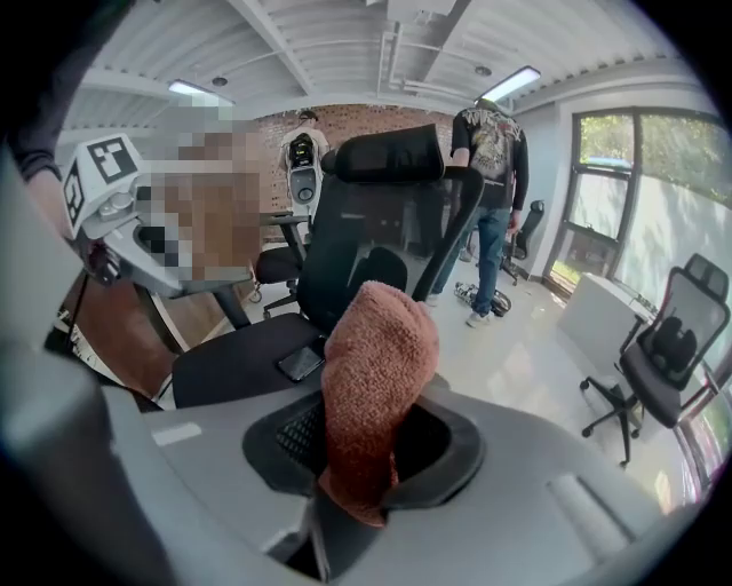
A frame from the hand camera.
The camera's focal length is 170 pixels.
Checking: how far is the point at column 249, row 242 from the point at column 464, row 288, in metres? Just the number.
1.93
Checking: how far is the point at column 390, row 230 from the point at column 464, row 316, in metres? Just the number.
1.21
Checking: how far is the point at column 443, row 255 from the point at column 461, row 290, in metres? Just the number.
1.40
Give me the range from the camera to the point at column 474, row 258. Give it in metres. Just the number.
2.57
Does the point at column 461, row 290 lie beyond 0.9 meters of the camera? (yes/no)
Yes.
How much greater is the camera distance to the point at column 464, row 316 than to the point at column 443, row 255, in metres? Just the number.
0.96
Tell me the distance between the camera and the point at column 249, row 242. Give it in metres. Just the number.
1.14
In this picture, how far from the camera is the point at column 390, row 230, in metres? Just the number.
0.45
